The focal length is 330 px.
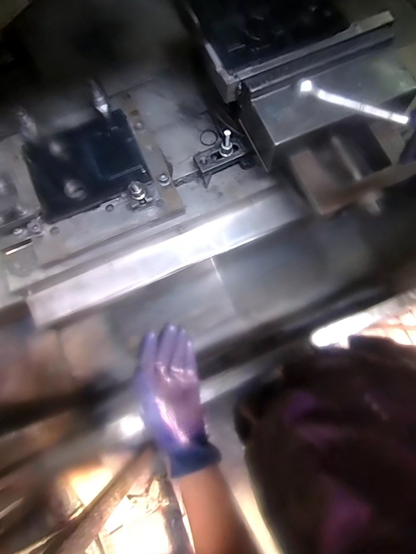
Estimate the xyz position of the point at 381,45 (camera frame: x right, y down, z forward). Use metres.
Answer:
(0.325, -0.434, 0.623)

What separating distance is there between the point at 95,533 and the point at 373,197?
925 mm

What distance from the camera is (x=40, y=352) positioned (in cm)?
123.9

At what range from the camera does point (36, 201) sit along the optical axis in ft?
2.45

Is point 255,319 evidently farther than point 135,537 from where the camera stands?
No

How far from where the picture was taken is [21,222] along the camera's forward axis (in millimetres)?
735

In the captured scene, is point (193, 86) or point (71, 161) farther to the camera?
point (193, 86)

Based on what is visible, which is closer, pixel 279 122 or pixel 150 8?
pixel 279 122

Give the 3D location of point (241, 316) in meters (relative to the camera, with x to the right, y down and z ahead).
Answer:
(0.112, 0.135, 1.124)

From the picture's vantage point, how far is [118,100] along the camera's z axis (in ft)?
2.66

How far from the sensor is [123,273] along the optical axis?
33.56 inches

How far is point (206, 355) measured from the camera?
1.12 m

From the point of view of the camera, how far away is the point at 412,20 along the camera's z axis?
1084mm

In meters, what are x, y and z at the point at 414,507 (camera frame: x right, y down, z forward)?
(0.129, 0.143, 0.207)

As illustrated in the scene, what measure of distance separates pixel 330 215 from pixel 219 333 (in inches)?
23.77

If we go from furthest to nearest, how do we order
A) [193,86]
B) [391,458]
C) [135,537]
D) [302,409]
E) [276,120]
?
[135,537], [193,86], [276,120], [302,409], [391,458]

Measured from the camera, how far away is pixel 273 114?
24.49 inches

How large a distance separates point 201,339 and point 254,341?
17.7 centimetres

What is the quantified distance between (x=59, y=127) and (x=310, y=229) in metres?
0.74

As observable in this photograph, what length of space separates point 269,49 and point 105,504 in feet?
3.54

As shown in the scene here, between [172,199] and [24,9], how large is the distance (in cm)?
116.9

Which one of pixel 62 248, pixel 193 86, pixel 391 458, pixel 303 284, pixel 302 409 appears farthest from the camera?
pixel 303 284

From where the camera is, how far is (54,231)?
75.0cm
